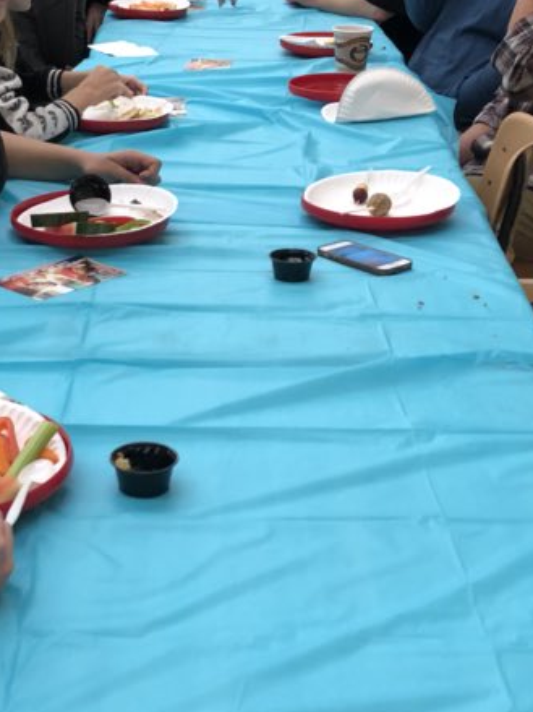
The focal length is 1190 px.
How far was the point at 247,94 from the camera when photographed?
2.98 metres

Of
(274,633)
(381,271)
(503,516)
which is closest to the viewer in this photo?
(274,633)

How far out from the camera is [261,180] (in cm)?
236

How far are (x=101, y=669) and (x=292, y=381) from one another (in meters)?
0.60

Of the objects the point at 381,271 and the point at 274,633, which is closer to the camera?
the point at 274,633

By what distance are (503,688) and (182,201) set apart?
4.58ft

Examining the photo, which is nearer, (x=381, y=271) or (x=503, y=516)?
(x=503, y=516)

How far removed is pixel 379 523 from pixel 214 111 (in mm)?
1763

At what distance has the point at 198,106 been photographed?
2.87 m

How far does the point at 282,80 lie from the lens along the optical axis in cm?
314

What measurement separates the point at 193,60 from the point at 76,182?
1.34 m

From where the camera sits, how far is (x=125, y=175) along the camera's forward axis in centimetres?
228

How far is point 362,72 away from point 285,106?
262 mm

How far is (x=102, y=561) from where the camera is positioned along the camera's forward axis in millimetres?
1155

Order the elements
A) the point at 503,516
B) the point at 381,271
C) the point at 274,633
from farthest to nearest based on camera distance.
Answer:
1. the point at 381,271
2. the point at 503,516
3. the point at 274,633

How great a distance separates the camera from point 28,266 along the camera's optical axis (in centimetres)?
192

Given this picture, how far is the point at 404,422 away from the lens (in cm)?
146

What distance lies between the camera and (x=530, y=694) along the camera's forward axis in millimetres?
1009

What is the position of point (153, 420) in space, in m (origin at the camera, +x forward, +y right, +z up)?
(1.43, -0.14, -0.08)

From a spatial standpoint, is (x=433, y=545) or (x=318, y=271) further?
(x=318, y=271)

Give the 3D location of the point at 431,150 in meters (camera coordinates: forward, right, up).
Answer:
(2.60, 0.35, 0.44)

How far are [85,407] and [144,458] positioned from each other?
201 millimetres

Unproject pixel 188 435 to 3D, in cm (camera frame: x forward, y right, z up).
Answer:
(141, -9, -9)
